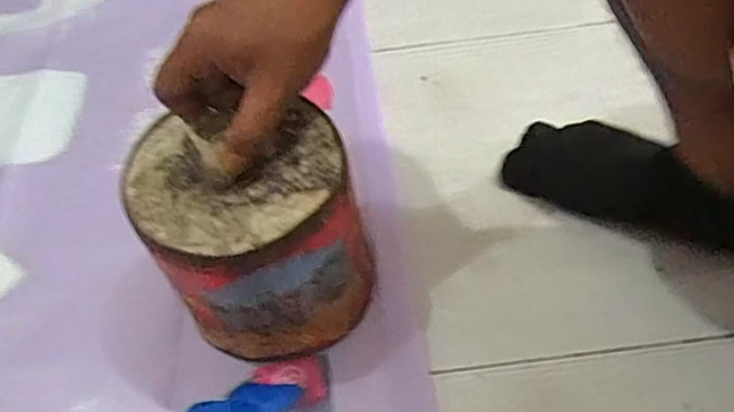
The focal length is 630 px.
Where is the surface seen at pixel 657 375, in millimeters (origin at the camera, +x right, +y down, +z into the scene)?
(210, 122, 456)

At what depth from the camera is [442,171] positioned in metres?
0.59

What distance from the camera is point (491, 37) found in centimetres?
73.6

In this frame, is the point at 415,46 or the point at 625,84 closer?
the point at 625,84

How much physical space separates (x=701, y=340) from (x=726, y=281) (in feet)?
0.18

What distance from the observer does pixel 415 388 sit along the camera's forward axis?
457mm

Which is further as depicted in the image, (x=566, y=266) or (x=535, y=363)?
(x=566, y=266)

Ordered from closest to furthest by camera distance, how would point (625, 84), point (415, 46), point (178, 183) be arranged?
1. point (178, 183)
2. point (625, 84)
3. point (415, 46)

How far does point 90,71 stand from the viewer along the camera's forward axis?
2.358 ft

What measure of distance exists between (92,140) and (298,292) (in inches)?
13.66

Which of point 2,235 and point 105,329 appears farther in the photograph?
point 2,235

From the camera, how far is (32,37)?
0.75m

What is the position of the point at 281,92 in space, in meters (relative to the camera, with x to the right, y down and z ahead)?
(-0.050, -0.066, 0.365)

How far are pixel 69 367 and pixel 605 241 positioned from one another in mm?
437

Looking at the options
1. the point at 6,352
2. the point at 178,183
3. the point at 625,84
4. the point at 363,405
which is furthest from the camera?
the point at 625,84

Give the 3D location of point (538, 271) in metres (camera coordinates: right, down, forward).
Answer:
(0.141, 0.054, 0.518)

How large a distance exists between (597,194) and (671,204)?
58mm

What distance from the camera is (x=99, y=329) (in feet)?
1.65

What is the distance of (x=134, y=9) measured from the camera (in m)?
0.78

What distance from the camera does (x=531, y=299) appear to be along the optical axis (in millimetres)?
503

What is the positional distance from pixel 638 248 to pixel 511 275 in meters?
0.11

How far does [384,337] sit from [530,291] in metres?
0.12

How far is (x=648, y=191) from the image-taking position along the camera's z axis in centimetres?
53.5
